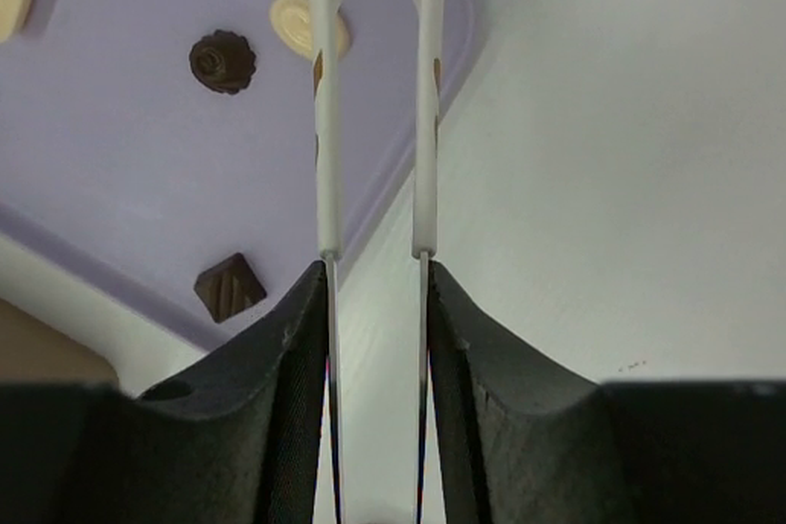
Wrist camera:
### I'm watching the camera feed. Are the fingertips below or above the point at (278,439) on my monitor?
above

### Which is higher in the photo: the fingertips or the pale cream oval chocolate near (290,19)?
the pale cream oval chocolate near (290,19)

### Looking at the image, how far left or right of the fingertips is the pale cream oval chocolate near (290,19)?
3.9 centimeters to the left

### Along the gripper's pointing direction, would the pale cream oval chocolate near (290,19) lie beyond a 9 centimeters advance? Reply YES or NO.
YES

